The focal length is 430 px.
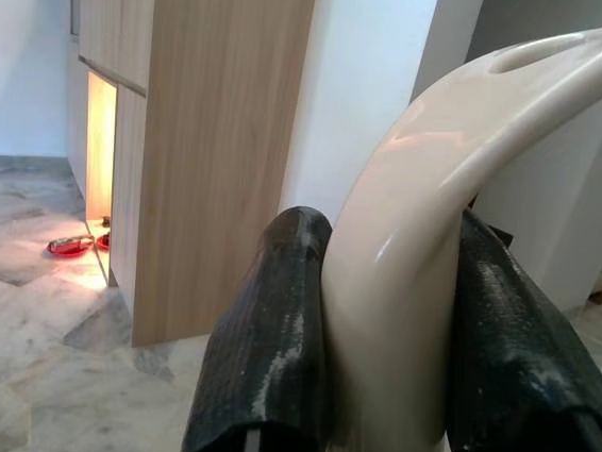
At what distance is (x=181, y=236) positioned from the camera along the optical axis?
1208mm

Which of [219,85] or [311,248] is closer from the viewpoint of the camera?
[311,248]

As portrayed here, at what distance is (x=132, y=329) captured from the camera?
1247mm

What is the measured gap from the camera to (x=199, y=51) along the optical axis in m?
1.026

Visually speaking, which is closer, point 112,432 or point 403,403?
point 403,403

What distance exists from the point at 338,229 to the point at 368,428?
3.0cm

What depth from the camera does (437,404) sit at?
0.212 feet

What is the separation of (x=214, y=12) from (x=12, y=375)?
1.037 m

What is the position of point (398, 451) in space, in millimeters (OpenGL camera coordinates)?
(15, -34, -66)

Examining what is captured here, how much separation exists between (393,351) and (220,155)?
1153mm

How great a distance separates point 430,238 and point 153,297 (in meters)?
1.277

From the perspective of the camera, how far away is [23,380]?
1.083 m

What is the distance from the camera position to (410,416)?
6.4 centimetres

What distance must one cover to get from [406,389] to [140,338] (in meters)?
1.337

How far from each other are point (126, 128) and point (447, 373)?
4.341 ft

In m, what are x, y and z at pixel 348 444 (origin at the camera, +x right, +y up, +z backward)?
(0.007, -0.034, -0.068)

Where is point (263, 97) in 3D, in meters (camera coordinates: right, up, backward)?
(-0.103, 0.352, -1.165)

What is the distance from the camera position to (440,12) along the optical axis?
872mm

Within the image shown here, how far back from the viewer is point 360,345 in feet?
0.200

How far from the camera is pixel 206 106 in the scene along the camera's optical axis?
1.094 m

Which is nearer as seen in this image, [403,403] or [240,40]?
[403,403]
